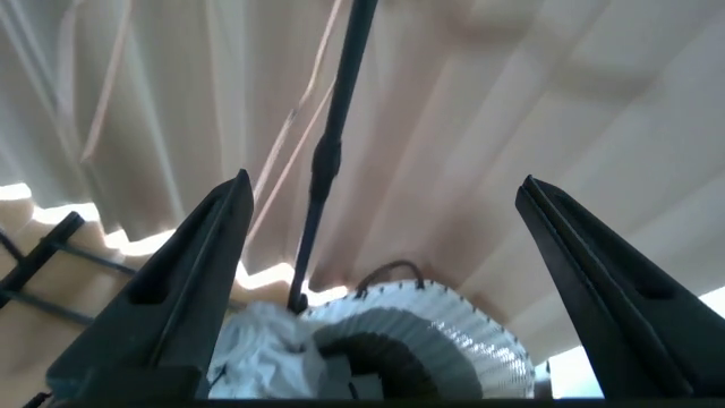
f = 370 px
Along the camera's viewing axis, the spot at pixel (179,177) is 32.9 inches out.
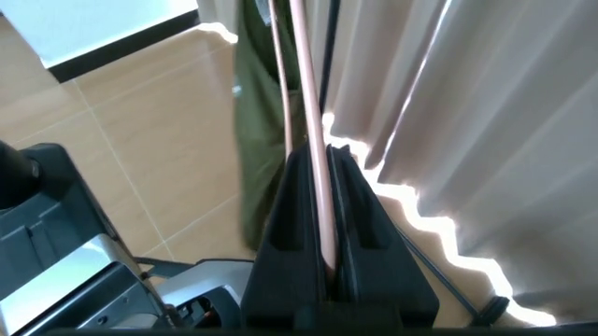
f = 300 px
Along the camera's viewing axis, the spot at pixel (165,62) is 61.2 inches out.
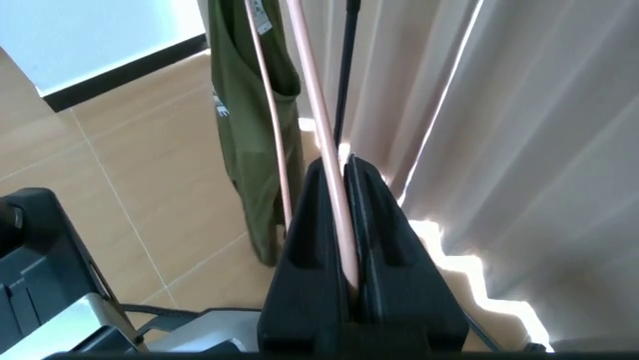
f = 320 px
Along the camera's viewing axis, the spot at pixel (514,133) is 25.7 inches out.
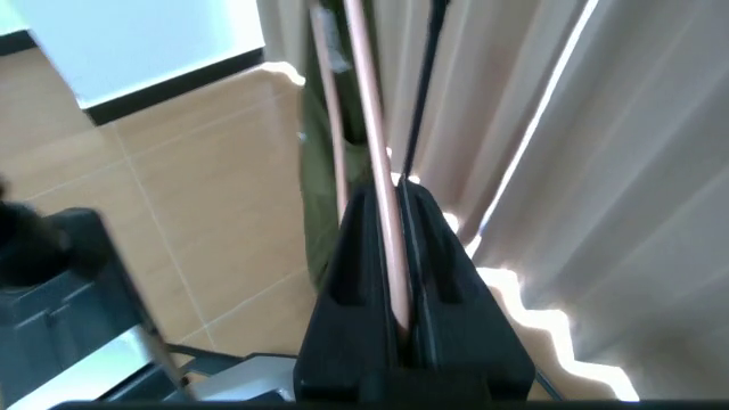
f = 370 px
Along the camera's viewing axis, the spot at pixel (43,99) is 66.0 inches out.
